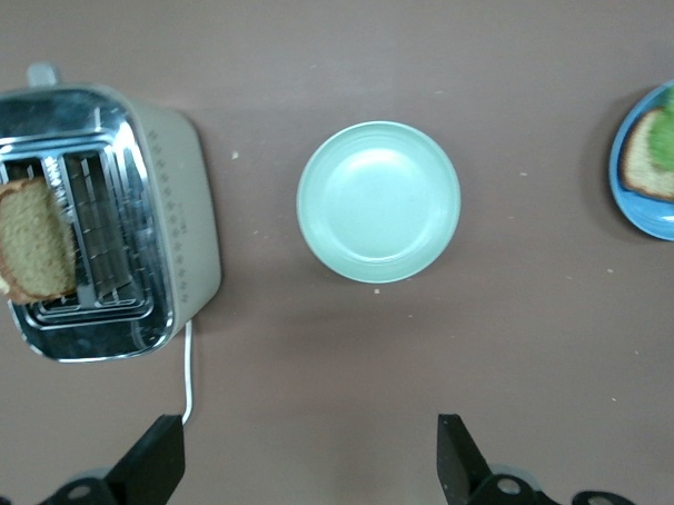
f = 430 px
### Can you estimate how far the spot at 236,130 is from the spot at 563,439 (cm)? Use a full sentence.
The segment joining the spot at 563,439 and the spot at 236,130 has a length of 62.9 centimeters.

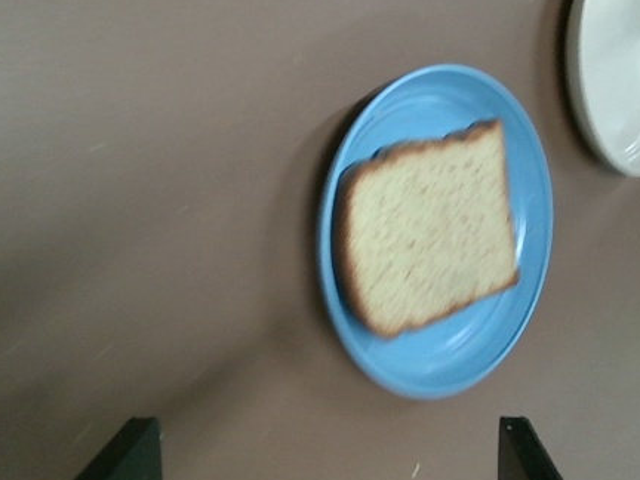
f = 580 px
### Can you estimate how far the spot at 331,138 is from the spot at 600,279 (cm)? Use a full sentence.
The segment joining the spot at 600,279 and the spot at 331,138 has a length of 31.1 centimeters.

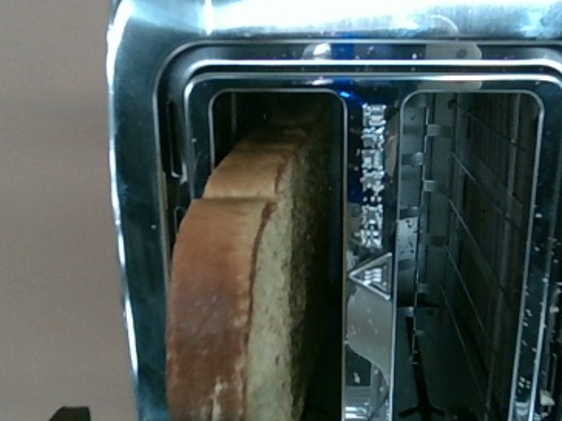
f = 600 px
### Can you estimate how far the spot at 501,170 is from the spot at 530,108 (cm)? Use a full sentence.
The segment joining the spot at 530,108 and the spot at 501,170 has a length of 3.8 centimeters.

